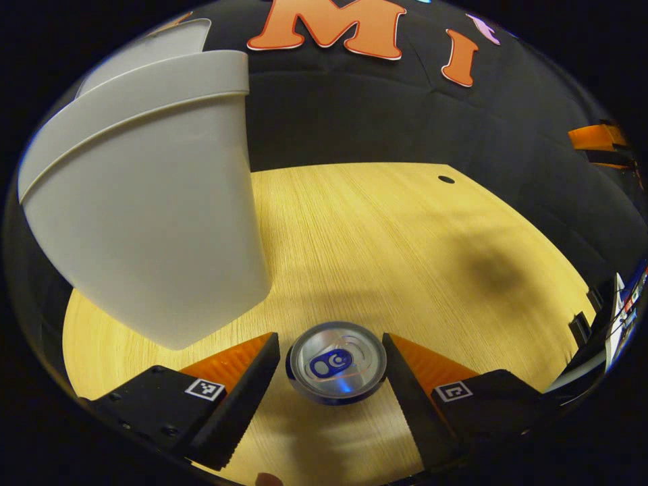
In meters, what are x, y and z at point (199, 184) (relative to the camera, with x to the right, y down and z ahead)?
(-0.095, -0.051, 0.139)

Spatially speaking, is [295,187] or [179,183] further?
[295,187]

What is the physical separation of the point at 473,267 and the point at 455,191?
0.341m

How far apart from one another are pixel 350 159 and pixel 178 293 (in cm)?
62.4

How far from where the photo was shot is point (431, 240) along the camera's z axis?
36.9 cm

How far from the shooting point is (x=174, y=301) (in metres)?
0.173

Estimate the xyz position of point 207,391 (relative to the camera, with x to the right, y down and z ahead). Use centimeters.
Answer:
(-5.5, 7.7, 6.5)

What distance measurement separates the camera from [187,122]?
10.1 cm

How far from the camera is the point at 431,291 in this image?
28.2cm

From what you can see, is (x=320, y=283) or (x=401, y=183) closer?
(x=320, y=283)

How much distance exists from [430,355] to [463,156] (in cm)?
90.8

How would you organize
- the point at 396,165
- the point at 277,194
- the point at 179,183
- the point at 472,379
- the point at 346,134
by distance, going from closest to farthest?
the point at 472,379, the point at 179,183, the point at 277,194, the point at 346,134, the point at 396,165

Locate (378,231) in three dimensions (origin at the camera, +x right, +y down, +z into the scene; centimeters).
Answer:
(10.1, -2.5, 39.2)

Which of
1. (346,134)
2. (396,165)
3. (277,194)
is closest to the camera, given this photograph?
(277,194)

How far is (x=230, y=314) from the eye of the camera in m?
0.240

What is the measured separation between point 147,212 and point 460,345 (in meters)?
0.367

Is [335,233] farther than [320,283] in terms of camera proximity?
Yes

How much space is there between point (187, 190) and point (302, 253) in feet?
0.761

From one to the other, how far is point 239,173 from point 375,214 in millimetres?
322

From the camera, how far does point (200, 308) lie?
202 mm

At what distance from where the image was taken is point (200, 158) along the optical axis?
127 mm

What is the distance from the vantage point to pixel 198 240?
0.164 m

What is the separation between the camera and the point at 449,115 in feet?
1.671
